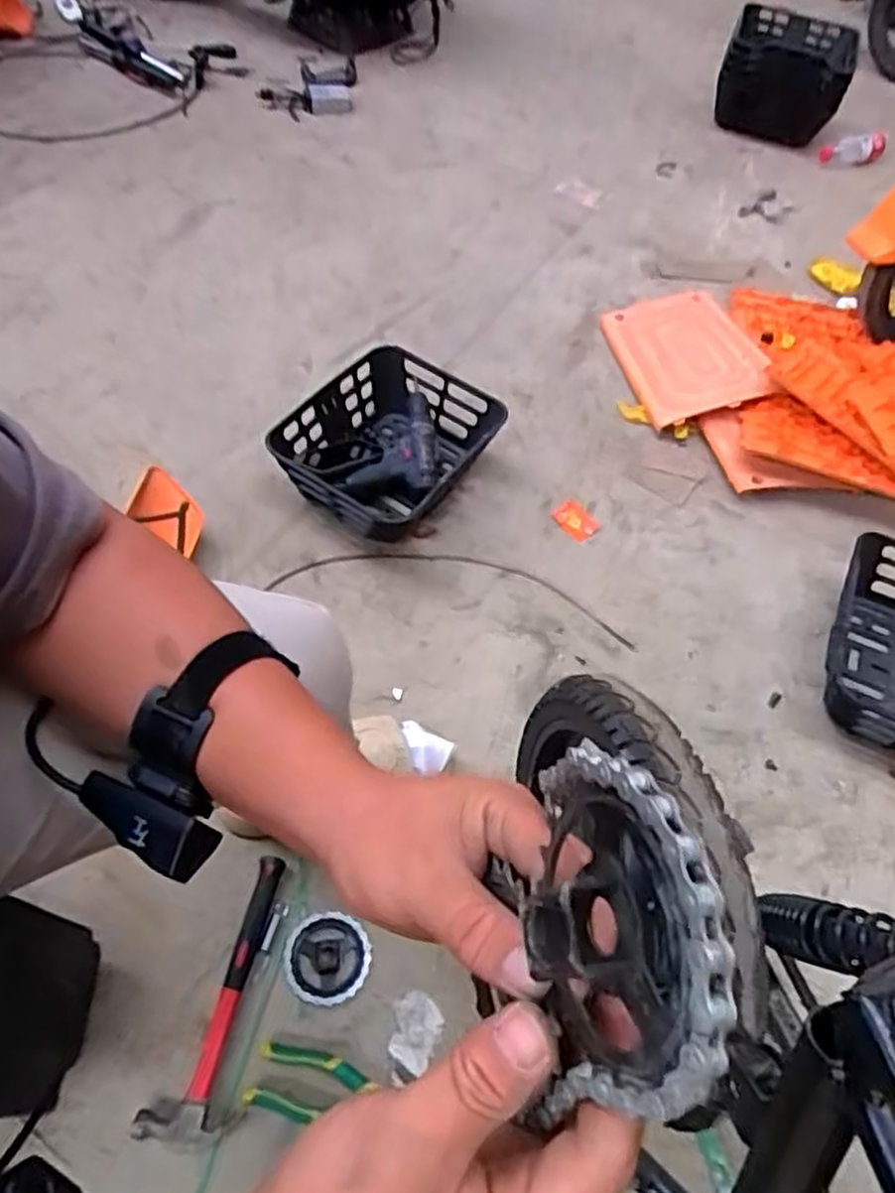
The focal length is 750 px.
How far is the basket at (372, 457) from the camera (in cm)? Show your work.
Opposite edges: (437, 367), (321, 509)
Physical size ≈ 29.2 cm
Size in the image = √((437 − 321)² + (509 − 367)²) = 183 px
Depth = focal length × physical size ÷ size in the image = 750 × 29.2 ÷ 183 = 119.7 cm
